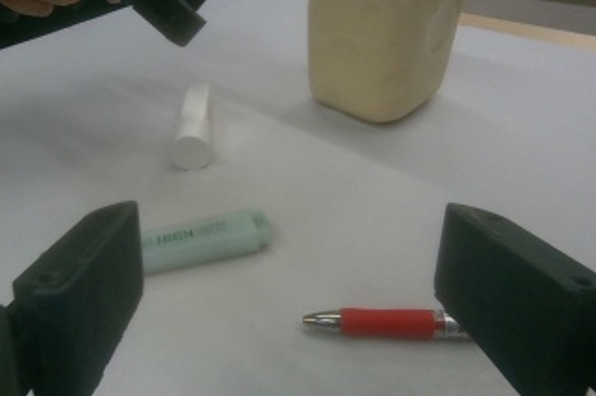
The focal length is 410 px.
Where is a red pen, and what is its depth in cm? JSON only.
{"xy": [388, 321], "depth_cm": 17.3}
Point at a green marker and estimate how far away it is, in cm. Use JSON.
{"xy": [202, 241], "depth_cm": 21.0}
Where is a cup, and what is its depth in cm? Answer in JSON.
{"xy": [386, 36], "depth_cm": 24.9}
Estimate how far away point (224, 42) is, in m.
0.441
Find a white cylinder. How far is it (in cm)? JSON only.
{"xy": [192, 128], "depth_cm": 27.1}
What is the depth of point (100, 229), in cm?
8.1
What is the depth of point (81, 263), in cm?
7.0
